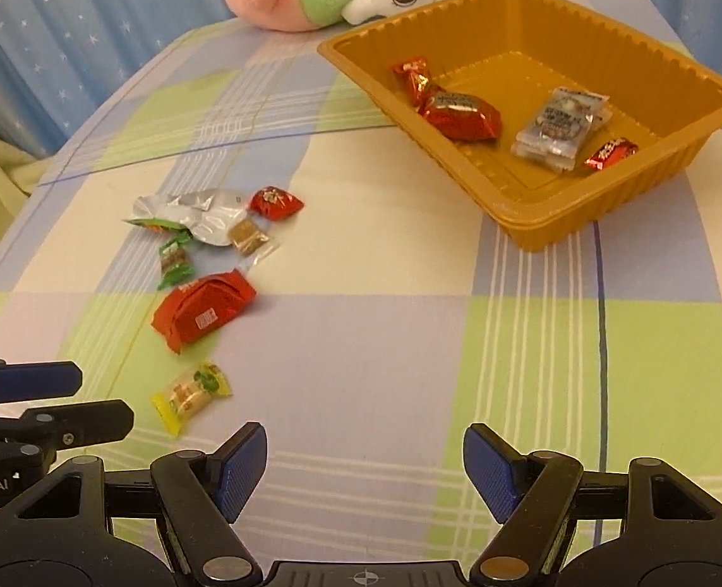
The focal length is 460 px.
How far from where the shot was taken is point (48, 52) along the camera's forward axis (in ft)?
2.99

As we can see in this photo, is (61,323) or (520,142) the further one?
(61,323)

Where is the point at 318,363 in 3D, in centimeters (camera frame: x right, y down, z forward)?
(-2.3, 3.8, 25.5)

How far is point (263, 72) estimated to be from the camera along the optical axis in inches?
20.34

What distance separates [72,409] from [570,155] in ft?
1.02

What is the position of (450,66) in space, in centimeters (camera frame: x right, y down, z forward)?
(8.2, -21.1, 39.8)

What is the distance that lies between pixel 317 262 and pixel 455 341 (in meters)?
0.11

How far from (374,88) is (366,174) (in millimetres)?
70

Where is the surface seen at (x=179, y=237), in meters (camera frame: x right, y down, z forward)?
(-0.134, -0.042, 0.333)

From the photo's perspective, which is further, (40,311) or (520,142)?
(40,311)

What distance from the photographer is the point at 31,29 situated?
2.782 ft

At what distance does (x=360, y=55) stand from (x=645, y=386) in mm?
333

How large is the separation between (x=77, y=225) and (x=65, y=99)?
91.9 centimetres

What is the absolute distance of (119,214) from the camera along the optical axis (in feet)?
1.34

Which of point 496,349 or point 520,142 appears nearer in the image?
point 496,349

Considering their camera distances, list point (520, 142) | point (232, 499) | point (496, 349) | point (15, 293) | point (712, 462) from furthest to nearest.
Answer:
point (15, 293), point (520, 142), point (496, 349), point (712, 462), point (232, 499)

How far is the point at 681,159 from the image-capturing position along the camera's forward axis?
242mm

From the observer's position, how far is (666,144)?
7.96 inches

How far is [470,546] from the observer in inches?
6.96

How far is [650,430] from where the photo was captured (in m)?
0.18

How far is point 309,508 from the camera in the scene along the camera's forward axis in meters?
0.20

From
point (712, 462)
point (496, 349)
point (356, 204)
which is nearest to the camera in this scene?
point (712, 462)

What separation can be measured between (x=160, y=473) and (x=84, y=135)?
0.67 meters
